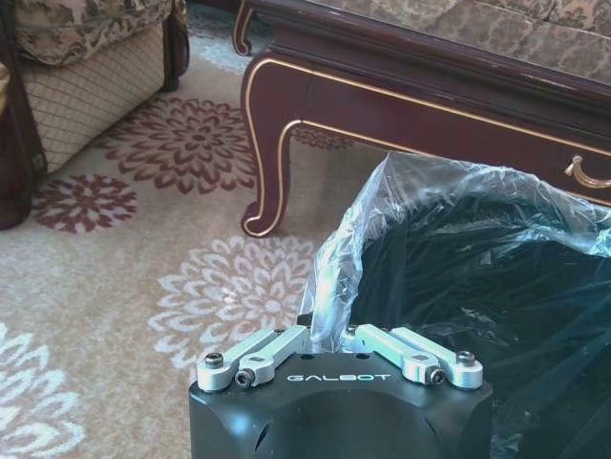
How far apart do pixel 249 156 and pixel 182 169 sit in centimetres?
21.2

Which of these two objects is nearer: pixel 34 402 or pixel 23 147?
pixel 34 402

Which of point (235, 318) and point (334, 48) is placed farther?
point (235, 318)

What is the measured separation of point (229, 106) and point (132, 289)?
88.5cm

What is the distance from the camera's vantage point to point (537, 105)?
0.62 metres

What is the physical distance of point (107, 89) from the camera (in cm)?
95.9

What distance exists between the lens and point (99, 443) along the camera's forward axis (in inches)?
20.52

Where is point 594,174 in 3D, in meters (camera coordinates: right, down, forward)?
(0.530, -0.112, 0.685)

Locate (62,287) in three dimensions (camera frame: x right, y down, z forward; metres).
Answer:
(-0.450, 0.095, 0.688)

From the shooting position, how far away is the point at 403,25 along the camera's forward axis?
22.50 inches

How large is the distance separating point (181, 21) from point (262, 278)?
38.41 inches

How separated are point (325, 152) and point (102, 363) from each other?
0.92m

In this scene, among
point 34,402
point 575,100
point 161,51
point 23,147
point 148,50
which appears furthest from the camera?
point 161,51

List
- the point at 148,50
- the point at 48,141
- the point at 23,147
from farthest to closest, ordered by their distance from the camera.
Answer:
the point at 148,50, the point at 48,141, the point at 23,147

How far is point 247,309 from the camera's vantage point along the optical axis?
0.74 m

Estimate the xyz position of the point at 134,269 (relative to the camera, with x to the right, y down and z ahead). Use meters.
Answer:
(-0.347, 0.068, 0.754)

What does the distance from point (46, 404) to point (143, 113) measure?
94.4 cm

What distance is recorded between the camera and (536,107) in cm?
61.9

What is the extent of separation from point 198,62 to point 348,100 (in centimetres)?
124.4

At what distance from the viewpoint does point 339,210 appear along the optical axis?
3.442 ft

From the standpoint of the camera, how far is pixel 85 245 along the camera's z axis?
0.77 metres

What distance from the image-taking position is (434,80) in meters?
0.61

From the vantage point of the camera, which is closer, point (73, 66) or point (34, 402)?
point (34, 402)
